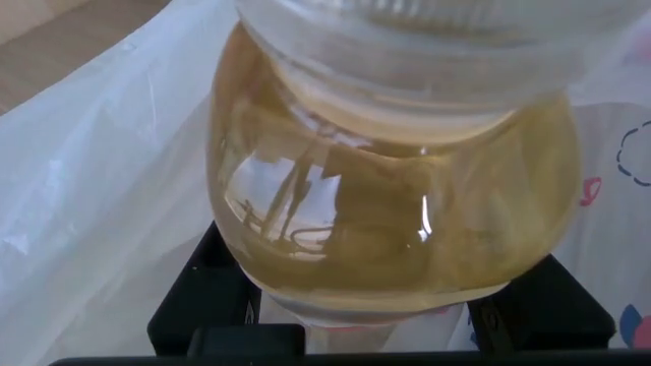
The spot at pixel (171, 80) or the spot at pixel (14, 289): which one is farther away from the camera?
spot at pixel (171, 80)
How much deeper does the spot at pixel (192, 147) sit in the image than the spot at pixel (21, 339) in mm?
75
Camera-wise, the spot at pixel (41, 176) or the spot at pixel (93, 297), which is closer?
spot at pixel (93, 297)
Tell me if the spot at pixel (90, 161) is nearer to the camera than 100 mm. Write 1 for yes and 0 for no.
0
